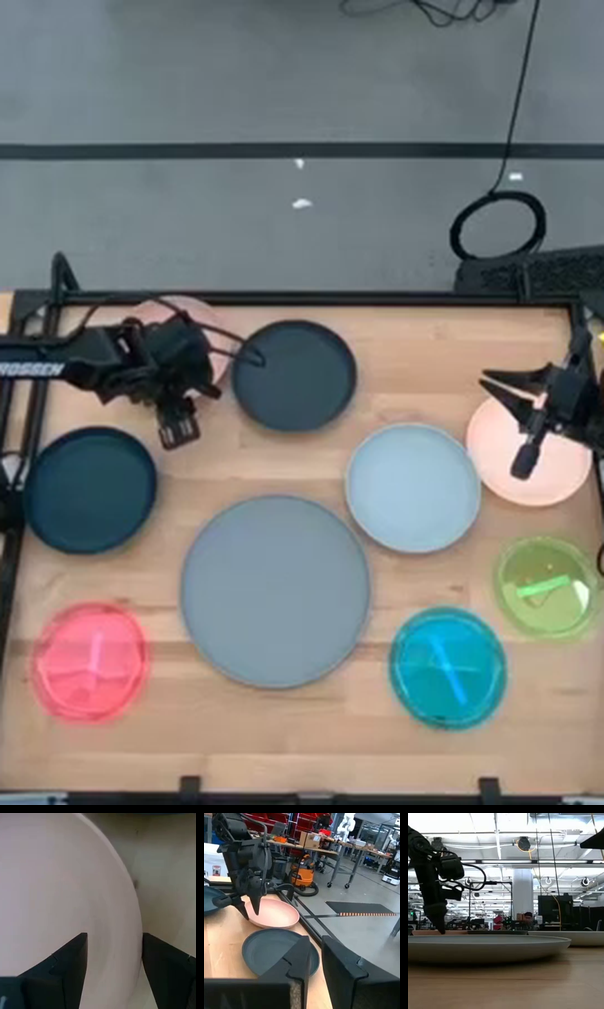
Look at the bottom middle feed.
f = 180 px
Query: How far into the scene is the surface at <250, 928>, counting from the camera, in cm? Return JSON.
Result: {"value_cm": 52.0}
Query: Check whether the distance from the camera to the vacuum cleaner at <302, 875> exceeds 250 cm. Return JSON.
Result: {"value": true}
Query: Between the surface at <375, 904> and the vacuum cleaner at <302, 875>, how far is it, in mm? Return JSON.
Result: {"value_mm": 1599}
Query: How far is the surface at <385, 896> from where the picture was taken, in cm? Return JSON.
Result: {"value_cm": 422.5}
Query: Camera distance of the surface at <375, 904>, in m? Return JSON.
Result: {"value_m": 3.550}
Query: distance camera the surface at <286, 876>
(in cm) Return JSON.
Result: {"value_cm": 317.0}
